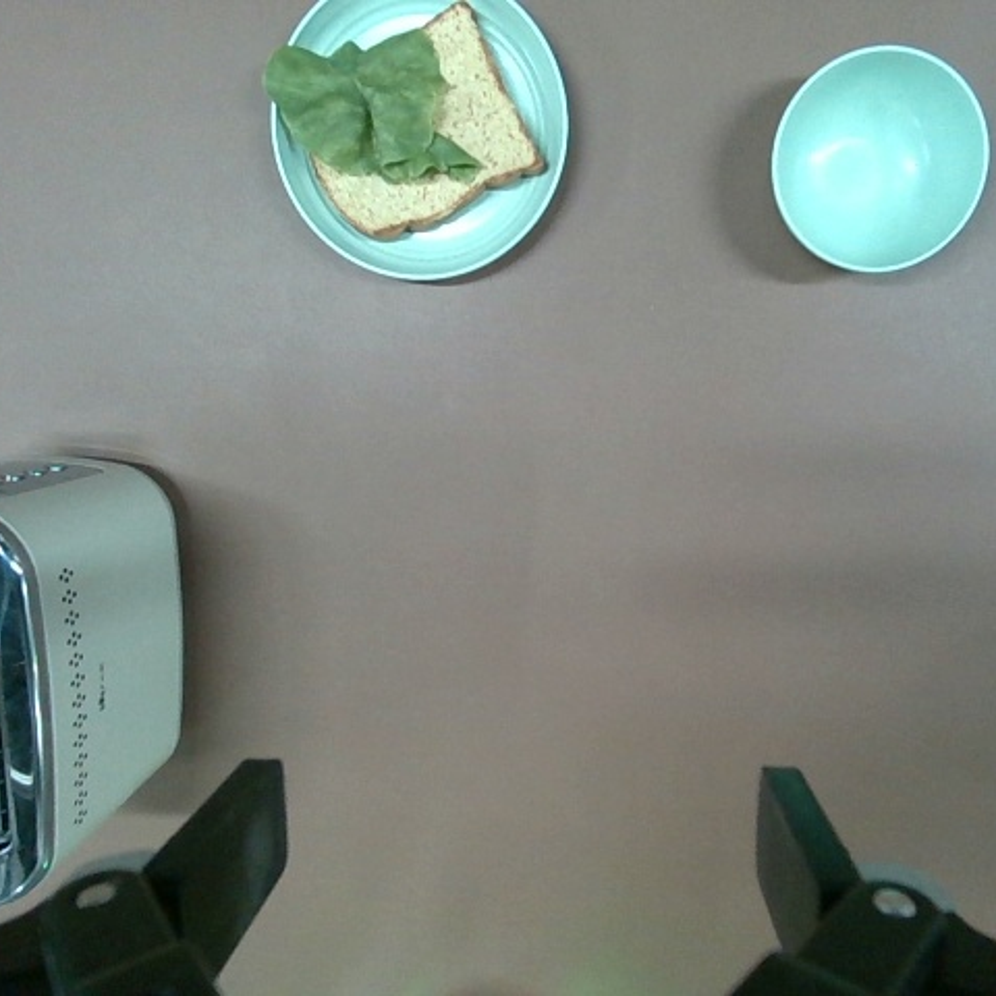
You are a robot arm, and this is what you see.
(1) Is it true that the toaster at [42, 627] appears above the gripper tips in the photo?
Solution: yes
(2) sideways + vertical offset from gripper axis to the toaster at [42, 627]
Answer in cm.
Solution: 29.2 cm left and 3.2 cm down
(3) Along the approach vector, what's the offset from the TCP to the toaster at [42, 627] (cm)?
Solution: approx. 28.6 cm
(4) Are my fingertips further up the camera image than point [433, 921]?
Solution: yes
